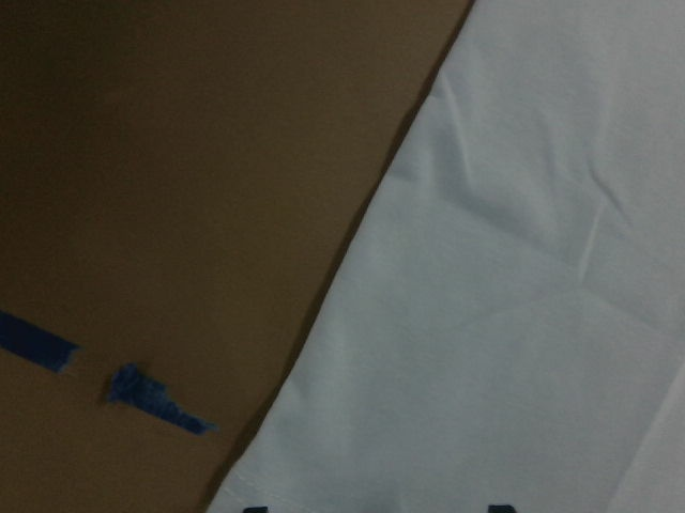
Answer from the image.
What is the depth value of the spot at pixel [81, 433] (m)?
Roughly 0.15 m.
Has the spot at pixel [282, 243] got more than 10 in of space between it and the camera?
No.
